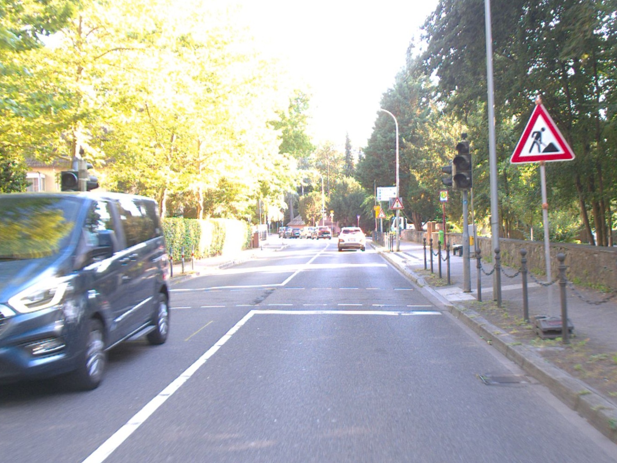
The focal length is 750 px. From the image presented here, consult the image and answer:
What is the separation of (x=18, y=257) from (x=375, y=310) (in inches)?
308

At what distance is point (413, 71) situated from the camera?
16847 mm

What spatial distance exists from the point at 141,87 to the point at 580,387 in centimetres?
2621

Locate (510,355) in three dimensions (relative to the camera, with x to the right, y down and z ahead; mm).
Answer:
(2514, 1466, 9147)

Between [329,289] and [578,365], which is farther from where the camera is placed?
[329,289]

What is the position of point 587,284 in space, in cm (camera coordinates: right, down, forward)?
(598, 108, 1562)

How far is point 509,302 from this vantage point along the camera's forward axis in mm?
13875

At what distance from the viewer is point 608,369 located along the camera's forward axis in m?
7.41

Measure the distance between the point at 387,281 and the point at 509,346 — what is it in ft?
42.0

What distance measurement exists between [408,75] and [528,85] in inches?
233

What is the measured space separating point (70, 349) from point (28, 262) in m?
0.95

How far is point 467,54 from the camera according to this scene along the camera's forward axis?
1649 cm

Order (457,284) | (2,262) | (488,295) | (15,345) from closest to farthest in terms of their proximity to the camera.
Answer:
1. (15,345)
2. (2,262)
3. (488,295)
4. (457,284)

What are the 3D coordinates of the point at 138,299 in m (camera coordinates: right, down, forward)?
(-2.01, 0.77, 9.03)

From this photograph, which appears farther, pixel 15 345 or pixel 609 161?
pixel 609 161

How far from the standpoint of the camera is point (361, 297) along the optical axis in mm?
16693

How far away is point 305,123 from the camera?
66.0 metres

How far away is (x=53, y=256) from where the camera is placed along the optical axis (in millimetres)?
7748

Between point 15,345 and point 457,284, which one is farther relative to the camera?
point 457,284

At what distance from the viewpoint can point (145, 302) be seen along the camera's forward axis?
952 cm

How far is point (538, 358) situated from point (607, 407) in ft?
7.90

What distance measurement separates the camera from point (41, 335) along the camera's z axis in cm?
720

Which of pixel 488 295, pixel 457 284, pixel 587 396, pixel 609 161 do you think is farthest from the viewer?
pixel 609 161
